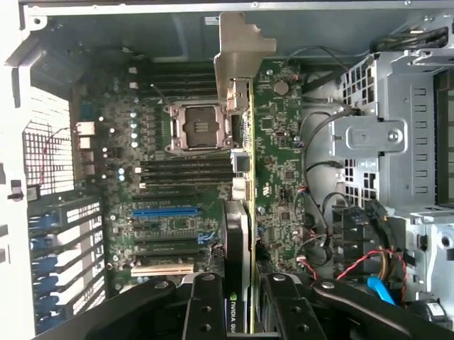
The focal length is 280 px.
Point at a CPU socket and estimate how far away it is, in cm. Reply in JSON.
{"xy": [201, 127], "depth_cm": 38.8}
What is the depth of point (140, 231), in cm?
39.3
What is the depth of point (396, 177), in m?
0.32
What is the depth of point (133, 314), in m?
0.08
